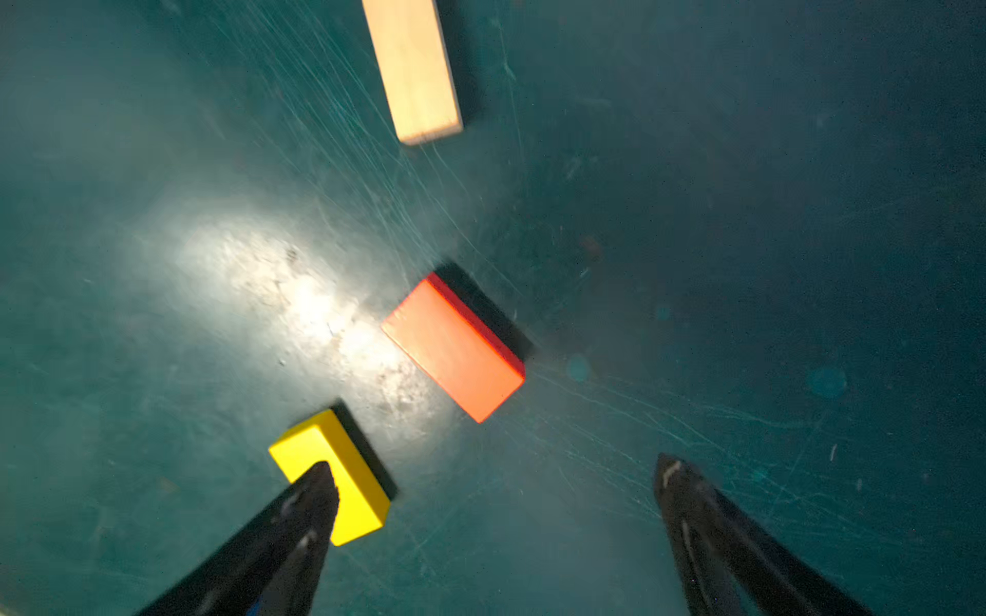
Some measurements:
The distance between the lens and the yellow block at (405, 29) is 13cm.
Relative to the end effector, the yellow block at (405, 29) falls on the left.
In end-effector coordinates, the vertical delta from the gripper's pointing axis to the yellow block at (405, 29) is 11cm up.
